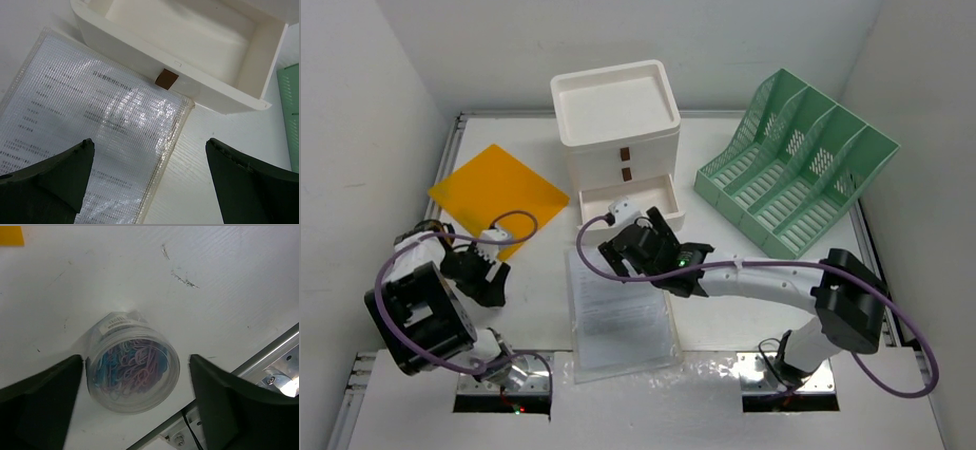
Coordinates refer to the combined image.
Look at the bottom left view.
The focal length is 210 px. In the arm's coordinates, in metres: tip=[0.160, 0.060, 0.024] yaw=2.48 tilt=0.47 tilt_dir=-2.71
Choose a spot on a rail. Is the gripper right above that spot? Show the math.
Rail: at (270, 355)
Going straight down, the gripper lands at: (135, 356)
Error right in the image ≈ 0.153 m
Error up in the image ≈ -0.042 m
Image right, in the arm's axes = (cos(yaw), sin(yaw)) = (cos(2.48), sin(2.48)) = (-0.789, 0.614)
Image up, in the arm's axes = (-sin(yaw), cos(yaw)) = (-0.614, -0.789)
Move = error right × image right + error up × image up = 0.153 × (-0.789, 0.614) + (-0.042) × (-0.614, -0.789) = (-0.095, 0.127) m
Goal = tip + move = (0.160, 0.060) + (-0.095, 0.127) = (0.065, 0.187) m
Distance to move = √((-0.095)² + 0.127²) = 0.159 m
Lined up (within 0.02 m)? 0.159 ≥ 0.02, so no
